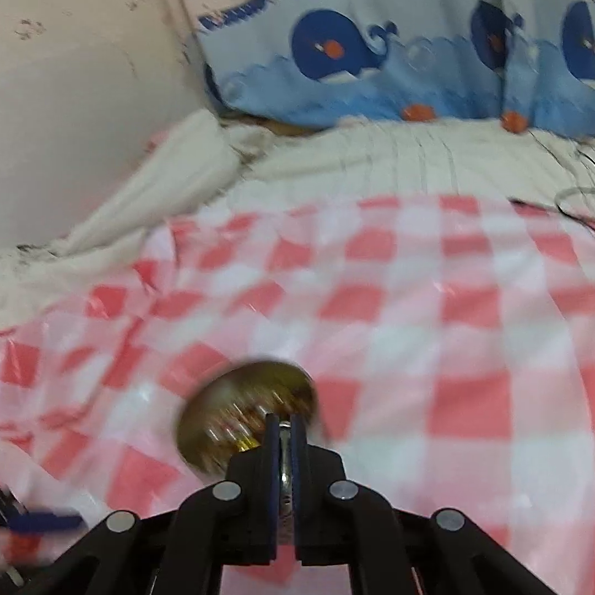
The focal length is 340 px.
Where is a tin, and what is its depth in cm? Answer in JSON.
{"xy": [228, 414], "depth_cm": 24.3}
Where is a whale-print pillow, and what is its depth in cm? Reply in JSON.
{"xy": [393, 61], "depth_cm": 61.4}
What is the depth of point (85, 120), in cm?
71.2
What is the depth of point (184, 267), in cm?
47.1
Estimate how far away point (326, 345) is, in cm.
28.2
